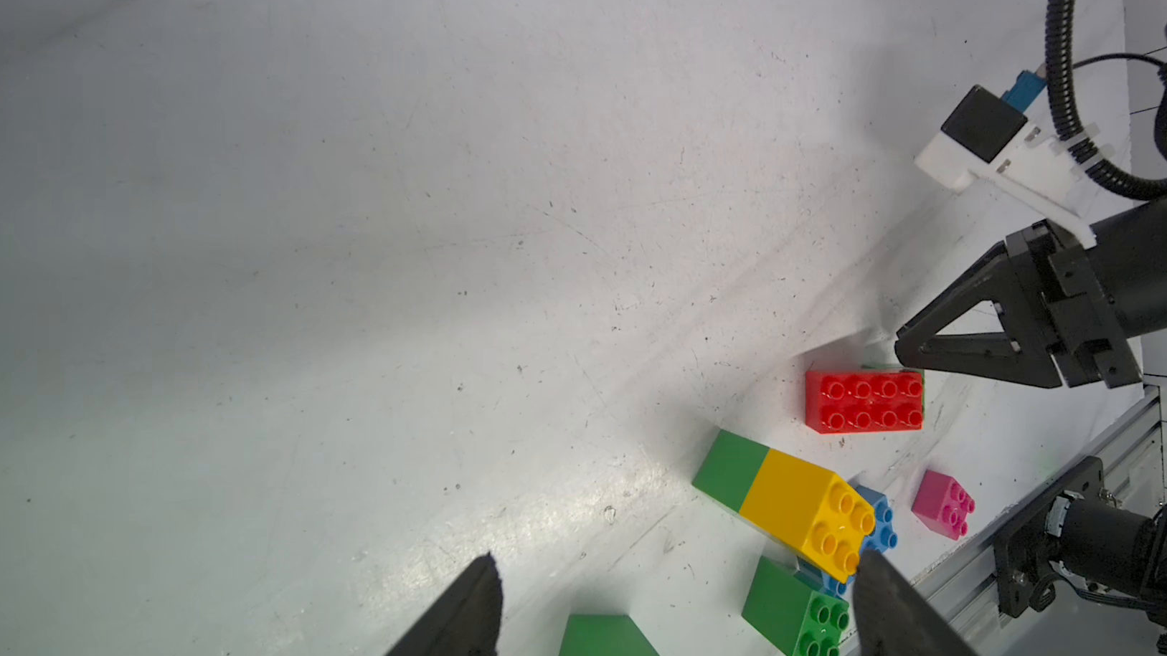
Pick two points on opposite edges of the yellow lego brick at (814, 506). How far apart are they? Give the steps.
Physical size ≈ 3.2 cm
Edges: (788, 546), (836, 474)
Apparent size = √((836 - 788)² + (546 - 474)²) = 87 px
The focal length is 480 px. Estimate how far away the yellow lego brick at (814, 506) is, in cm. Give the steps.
Depth = focal length × physical size / apparent size = 480 × 3.2 / 87 = 17.7 cm
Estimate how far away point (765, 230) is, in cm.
27.3
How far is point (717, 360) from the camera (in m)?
0.257
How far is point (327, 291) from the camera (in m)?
0.170
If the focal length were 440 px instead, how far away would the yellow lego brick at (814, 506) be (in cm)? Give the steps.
Depth = focal length × physical size / apparent size = 440 × 3.2 / 87 = 16.2 cm
